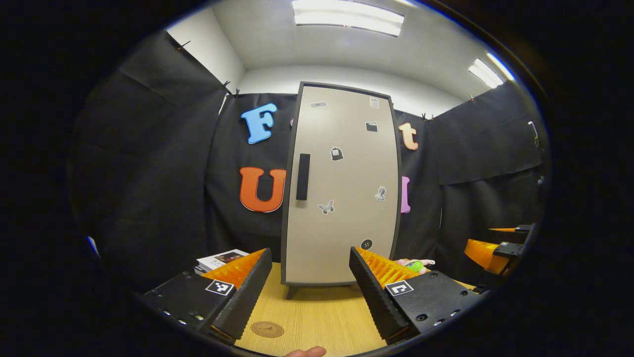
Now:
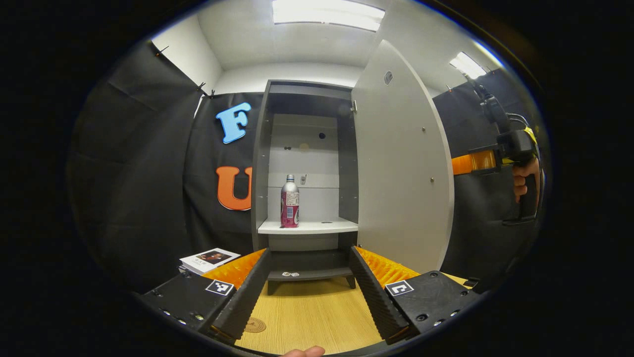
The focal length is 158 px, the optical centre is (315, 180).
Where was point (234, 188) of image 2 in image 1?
[258, 190]
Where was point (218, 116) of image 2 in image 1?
[243, 115]
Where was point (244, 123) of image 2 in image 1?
[270, 124]
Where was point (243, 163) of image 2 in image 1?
[268, 164]
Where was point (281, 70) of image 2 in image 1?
[306, 73]
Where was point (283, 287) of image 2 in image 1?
[302, 292]
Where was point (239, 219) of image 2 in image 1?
[261, 221]
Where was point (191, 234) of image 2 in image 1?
[208, 234]
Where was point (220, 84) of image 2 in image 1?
[243, 83]
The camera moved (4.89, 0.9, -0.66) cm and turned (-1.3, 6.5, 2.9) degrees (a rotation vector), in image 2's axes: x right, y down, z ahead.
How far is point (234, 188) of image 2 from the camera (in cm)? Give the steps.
Match in image 1: (258, 190)
Lens distortion: too large to triangulate
Estimated depth ≈ 82.1 cm
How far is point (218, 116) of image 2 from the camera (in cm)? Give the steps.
Match in image 1: (243, 115)
Lens distortion: too large to triangulate
Estimated depth ≈ 90.0 cm
